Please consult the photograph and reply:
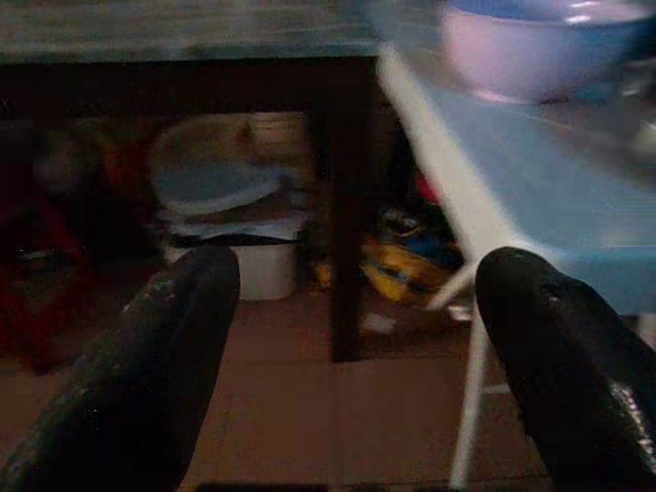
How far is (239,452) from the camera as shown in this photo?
79.1 cm

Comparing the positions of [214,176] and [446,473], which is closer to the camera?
[446,473]

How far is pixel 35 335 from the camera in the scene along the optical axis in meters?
0.871

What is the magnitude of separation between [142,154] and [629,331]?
1128 mm

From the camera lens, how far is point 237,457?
783mm

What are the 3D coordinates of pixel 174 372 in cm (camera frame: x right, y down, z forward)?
(-2.4, 1.9, 6.4)

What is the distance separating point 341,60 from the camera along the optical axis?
0.483 metres

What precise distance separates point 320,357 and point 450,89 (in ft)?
2.376

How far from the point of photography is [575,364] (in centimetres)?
6.4

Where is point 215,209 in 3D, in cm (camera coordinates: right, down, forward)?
(-24.8, -8.3, 90.8)

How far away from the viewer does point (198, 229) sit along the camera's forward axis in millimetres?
917

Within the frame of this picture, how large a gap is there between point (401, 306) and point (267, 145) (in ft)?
1.711

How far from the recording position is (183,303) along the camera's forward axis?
0.070m

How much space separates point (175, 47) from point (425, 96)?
0.298 metres

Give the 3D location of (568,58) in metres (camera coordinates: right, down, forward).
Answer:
(0.151, -0.119, 0.260)

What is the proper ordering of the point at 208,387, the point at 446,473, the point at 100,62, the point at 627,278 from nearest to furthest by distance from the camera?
the point at 208,387, the point at 627,278, the point at 100,62, the point at 446,473

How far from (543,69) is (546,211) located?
128 millimetres

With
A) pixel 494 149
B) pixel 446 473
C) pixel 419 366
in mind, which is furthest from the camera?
pixel 419 366

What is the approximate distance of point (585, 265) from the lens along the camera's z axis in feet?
0.555

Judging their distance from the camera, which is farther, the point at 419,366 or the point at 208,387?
the point at 419,366

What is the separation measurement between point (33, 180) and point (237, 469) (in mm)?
719

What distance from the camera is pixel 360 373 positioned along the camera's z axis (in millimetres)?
909

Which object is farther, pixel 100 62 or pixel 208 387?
pixel 100 62
